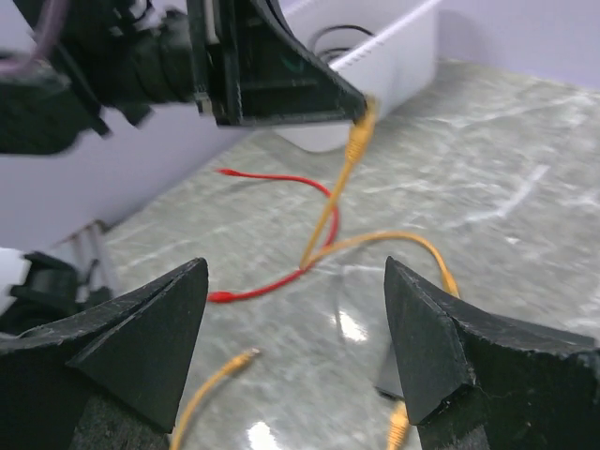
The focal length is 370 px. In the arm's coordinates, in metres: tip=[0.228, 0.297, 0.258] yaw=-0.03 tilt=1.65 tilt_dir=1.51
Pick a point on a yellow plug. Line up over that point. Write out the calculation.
Yellow plug: pixel (398, 421)
Going straight down, the gripper lands at: (392, 429)
Gap right in the picture ≈ 0.006 m
Gap up in the picture ≈ 0.005 m
Picture right, in the arm's axes = (cos(yaw), sin(yaw)) = (cos(-0.03), sin(-0.03)) = (1.000, -0.030)
Picture up, in the arm's axes = (-sin(yaw), cos(yaw)) = (0.030, 1.000)
Move = gap right * picture right + gap up * picture up = 0.006 * (1.000, -0.030) + 0.005 * (0.030, 1.000) = (0.006, 0.005) m
Goal = tip + move = (0.228, 0.297) + (0.006, 0.005) = (0.234, 0.302) m
Length of the move = sqrt(0.006^2 + 0.005^2) = 0.008 m
Lined up before the move (within 0.02 m)? 0.008 < 0.02, so yes
